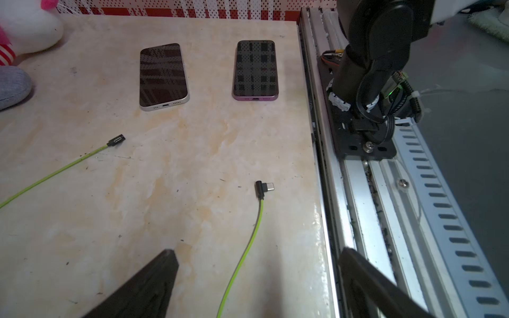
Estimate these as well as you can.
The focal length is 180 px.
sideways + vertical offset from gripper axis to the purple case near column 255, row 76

0.003 m to the left, 0.066 m up.

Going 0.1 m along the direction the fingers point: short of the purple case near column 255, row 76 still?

Yep.

